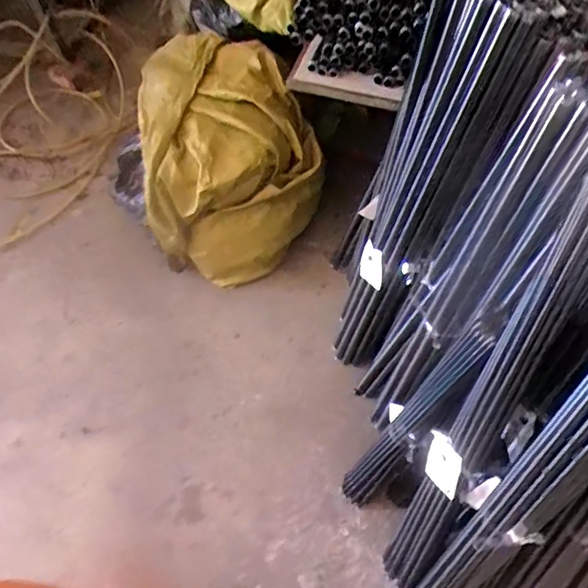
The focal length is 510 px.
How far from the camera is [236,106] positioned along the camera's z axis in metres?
1.279

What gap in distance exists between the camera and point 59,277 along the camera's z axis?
1.446 meters

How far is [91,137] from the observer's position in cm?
194.8

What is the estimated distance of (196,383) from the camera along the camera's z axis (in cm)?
130.9

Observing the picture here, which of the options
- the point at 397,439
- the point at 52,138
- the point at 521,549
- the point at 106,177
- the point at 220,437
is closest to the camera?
the point at 521,549

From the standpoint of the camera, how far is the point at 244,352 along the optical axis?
4.376 ft

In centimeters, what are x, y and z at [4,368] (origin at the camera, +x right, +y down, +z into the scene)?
(-78.4, 20.2, 137.0)

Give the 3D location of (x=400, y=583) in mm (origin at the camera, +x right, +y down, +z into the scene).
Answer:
(221, 605, 1048)

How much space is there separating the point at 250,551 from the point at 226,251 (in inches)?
28.77

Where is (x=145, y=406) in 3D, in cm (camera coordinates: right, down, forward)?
(-37.8, 28.8, 129.0)

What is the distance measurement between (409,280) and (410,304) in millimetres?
63

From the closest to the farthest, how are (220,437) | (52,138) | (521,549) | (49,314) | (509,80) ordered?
(509,80) < (521,549) < (220,437) < (49,314) < (52,138)

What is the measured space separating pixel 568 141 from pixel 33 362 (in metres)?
1.328

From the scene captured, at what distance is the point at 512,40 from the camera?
27.56 inches

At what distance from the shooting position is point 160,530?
112.8 cm

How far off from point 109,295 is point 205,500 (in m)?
0.656

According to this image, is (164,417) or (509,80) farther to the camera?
(164,417)

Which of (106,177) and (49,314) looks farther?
(106,177)

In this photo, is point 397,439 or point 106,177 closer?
point 397,439

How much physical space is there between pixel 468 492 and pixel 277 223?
0.794 metres

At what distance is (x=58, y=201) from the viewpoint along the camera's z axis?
1.705 m

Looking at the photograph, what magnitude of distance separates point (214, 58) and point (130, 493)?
1079 millimetres

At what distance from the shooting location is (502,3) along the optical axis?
2.210ft
